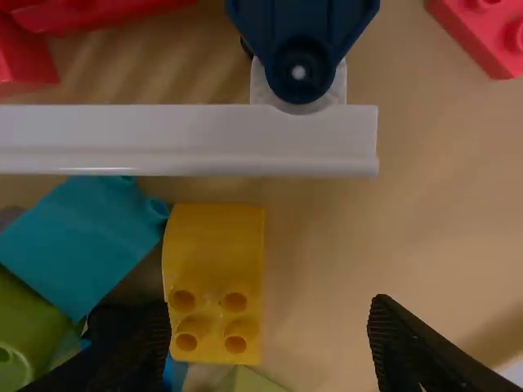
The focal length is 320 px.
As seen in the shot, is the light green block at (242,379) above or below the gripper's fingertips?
below
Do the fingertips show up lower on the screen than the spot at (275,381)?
no
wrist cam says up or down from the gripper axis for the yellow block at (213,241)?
up
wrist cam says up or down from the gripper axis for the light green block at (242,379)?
down
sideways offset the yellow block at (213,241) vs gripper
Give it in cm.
1.8 left
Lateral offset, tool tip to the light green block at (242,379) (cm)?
1.1 left
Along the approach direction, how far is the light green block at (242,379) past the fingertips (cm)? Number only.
1.5
